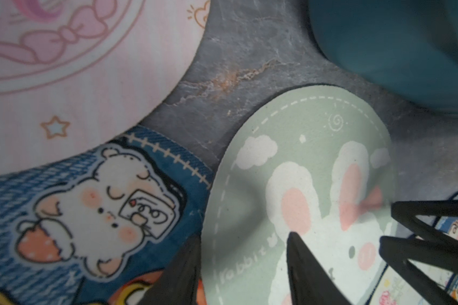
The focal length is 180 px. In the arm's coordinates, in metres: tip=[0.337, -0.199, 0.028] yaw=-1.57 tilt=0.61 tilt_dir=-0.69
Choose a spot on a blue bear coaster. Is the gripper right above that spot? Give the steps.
Blue bear coaster: at (91, 205)
Spot straight below the gripper: (232, 234)
Gap right in the image ≈ -0.066 m
Gap up in the image ≈ 0.024 m
Image right, in the arm's axes = (cos(yaw), sin(yaw)) = (cos(-1.57), sin(-1.57)) = (0.001, -1.000)
Image up, in the arm's axes = (-sin(yaw), cos(yaw)) = (1.000, 0.001)
Move = gap right · image right + gap up · image up = -0.066 · (0.001, -1.000) + 0.024 · (1.000, 0.001) = (0.024, 0.066) m
New position = tip + move = (0.337, -0.199) + (0.024, 0.066) = (0.361, -0.133) m
Distance to move = √(0.024² + 0.066²) = 0.070 m
Lined up (within 0.02 m)? 0.070 ≥ 0.02, so no
